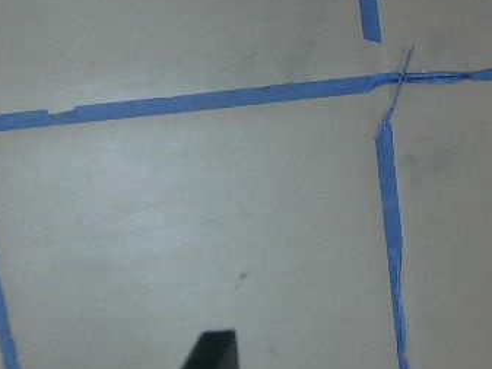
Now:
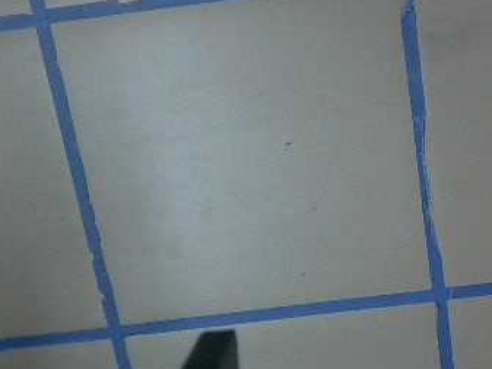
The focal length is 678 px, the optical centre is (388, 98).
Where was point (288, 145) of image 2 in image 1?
[242, 277]
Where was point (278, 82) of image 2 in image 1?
[232, 207]
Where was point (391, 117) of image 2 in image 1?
[363, 248]
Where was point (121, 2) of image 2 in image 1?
[51, 112]
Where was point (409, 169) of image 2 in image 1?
[382, 308]
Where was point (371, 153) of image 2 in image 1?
[339, 289]
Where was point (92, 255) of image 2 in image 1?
out of view
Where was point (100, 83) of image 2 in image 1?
[24, 204]
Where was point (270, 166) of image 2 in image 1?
[222, 301]
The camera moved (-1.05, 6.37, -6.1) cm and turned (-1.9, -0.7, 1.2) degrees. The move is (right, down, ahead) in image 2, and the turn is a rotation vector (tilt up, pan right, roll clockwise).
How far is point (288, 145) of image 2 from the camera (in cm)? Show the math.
In image 1: (242, 277)
Lens distortion: small
Corrected for the turn = (242, 277) rotated by (1.9, 0.7, -1.2) degrees = (255, 256)
Shift in y = 256 − 145 = 111 px
Pixels from centre = 256 − 98 = 158 px
Depth = (focal length × move down − pixels from centre × move ahead) / shift = (678 × 6.37 − 158 × (-6.1)) / 111 = (4318.86 − (-963.8)) / 111 = 5282.66 / 111 = 47.6 cm
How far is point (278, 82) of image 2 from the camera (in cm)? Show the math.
In image 1: (232, 207)
Lens distortion: small
Corrected for the turn = (232, 207) rotated by (1.9, 0.7, -1.2) degrees = (243, 187)
Shift in y = 187 − 82 = 105 px
Pixels from centre = 187 − 98 = 89 px
Depth = (focal length × move down − pixels from centre × move ahead) / shift = (678 × 6.37 − 89 × (-6.1)) / 105 = (4318.86 − (-542.9)) / 105 = 4861.76 / 105 = 46.3 cm
